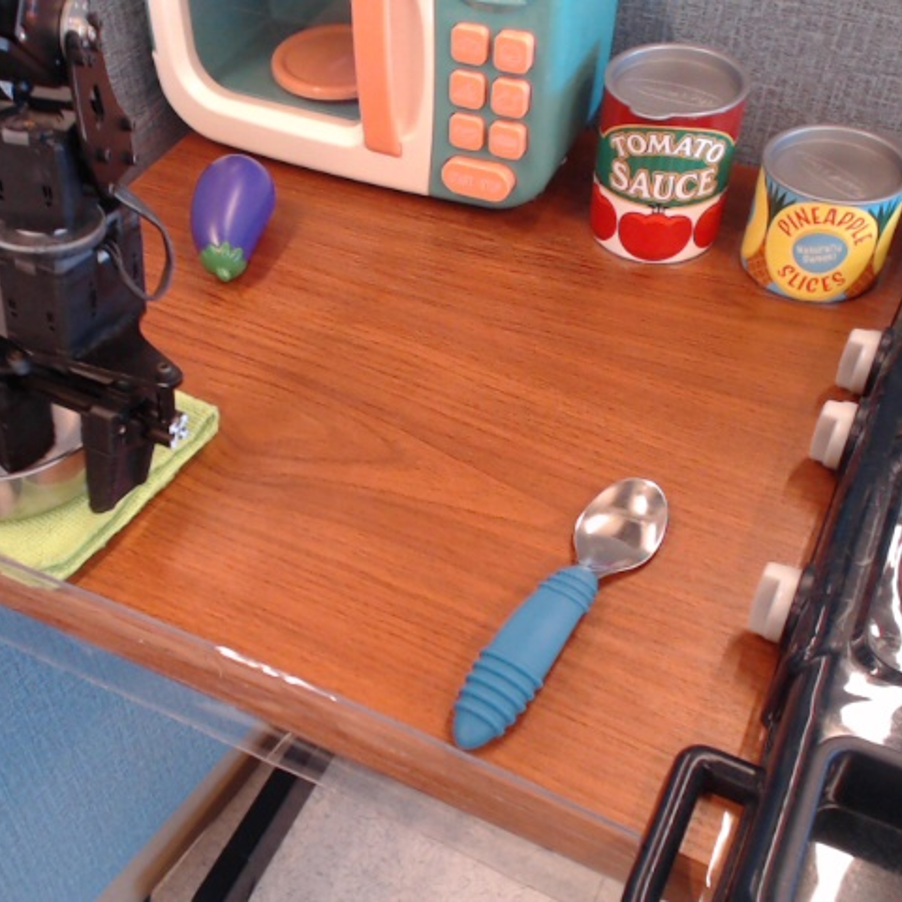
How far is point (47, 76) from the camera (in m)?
0.328
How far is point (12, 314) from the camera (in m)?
0.395
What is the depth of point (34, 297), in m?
0.385
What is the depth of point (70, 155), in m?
0.359
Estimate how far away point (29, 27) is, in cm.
31.0
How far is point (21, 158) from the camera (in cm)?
35.6
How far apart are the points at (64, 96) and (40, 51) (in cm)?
5.9
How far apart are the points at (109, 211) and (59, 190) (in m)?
0.032
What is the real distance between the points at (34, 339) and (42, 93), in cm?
8.2
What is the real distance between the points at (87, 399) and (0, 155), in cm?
9.2
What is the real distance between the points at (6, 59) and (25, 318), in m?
0.104
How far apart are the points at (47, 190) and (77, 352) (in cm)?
6.1
